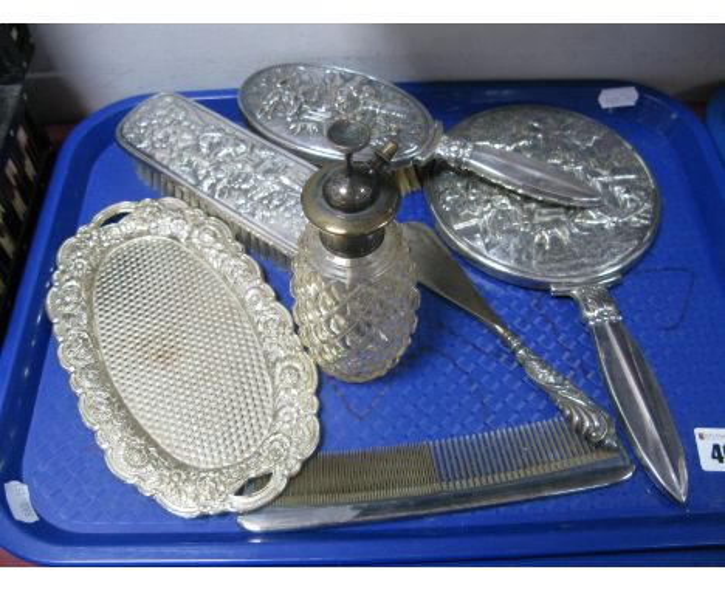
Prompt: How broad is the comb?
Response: 3.3cm

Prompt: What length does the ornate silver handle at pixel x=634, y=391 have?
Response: 11.6cm

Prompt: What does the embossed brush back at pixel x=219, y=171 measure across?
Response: 4.9cm

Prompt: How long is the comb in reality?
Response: 18.7cm

